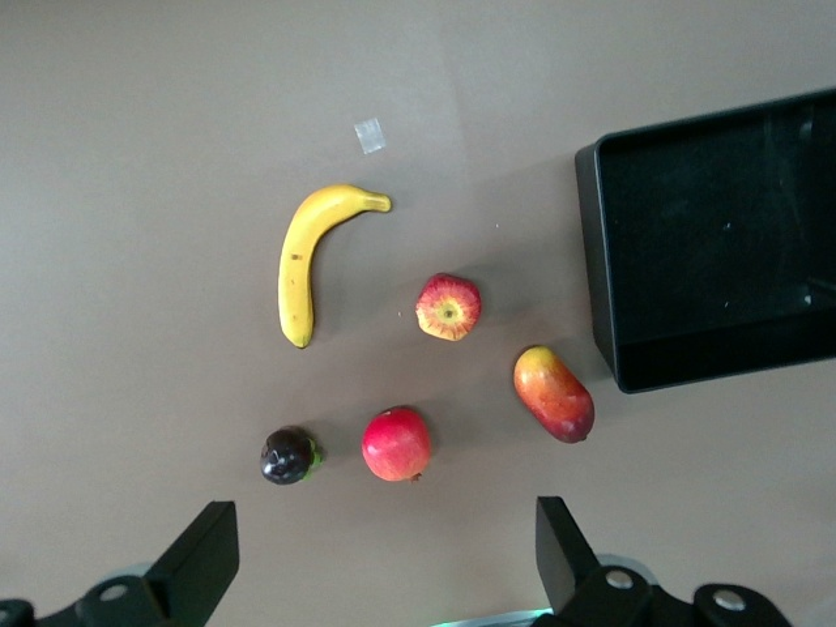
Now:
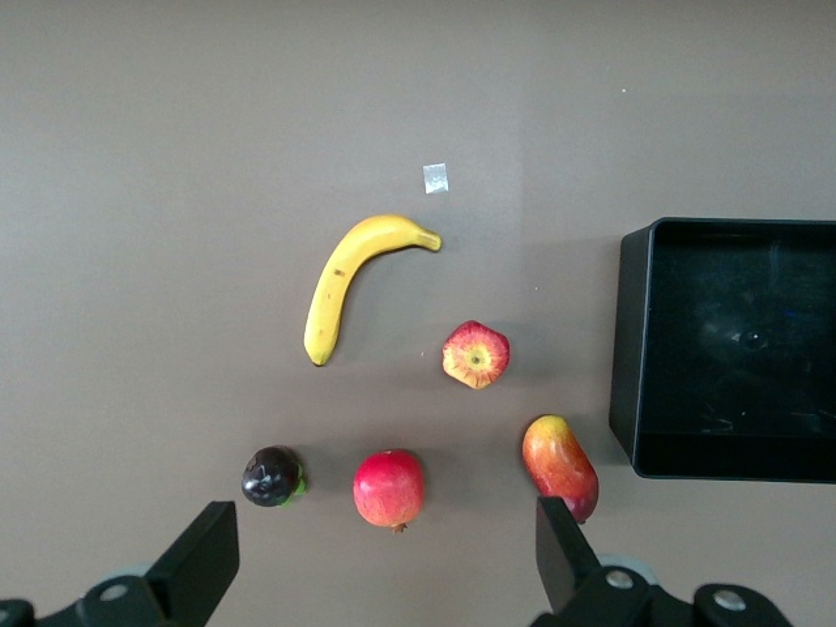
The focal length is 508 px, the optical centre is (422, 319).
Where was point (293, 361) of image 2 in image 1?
[278, 347]
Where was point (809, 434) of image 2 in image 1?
[794, 310]
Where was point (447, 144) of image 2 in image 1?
[373, 96]
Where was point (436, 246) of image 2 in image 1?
[386, 207]
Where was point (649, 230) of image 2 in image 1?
[594, 150]
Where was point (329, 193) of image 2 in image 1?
[267, 176]
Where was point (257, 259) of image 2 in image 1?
[216, 257]
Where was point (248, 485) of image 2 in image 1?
[267, 469]
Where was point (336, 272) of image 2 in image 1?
[293, 257]
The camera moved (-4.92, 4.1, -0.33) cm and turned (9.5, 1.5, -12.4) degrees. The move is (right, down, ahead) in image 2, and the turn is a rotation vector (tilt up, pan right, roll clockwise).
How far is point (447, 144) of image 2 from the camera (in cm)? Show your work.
Same point in image 1: (373, 96)
Lens distortion: small
Corrected for the turn = (373, 96) rotated by (-9.5, -1.5, 12.4) degrees = (400, 183)
Shift in x = 400 − 447 = -47 px
Pixels from centre = 400 − 422 = -22 px
Depth = (focal length × move right − pixels from centre × move ahead) / shift = (508 × (-4.92) − (-22) × (-0.33)) / (-47) = (-2499.36 − 7.26) / (-47) = -2506.62 / (-47) = 53.3 cm
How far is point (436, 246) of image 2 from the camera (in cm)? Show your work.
Same point in image 1: (386, 207)
Lens distortion: small
Corrected for the turn = (386, 207) rotated by (-9.5, -1.5, 12.4) degrees = (389, 286)
Shift in x = 389 − 436 = -47 px
Pixels from centre = 389 − 422 = -33 px
Depth = (focal length × move right − pixels from centre × move ahead) / shift = (508 × (-4.92) − (-33) × (-0.33)) / (-47) = (-2499.36 − 10.89) / (-47) = -2510.25 / (-47) = 53.4 cm
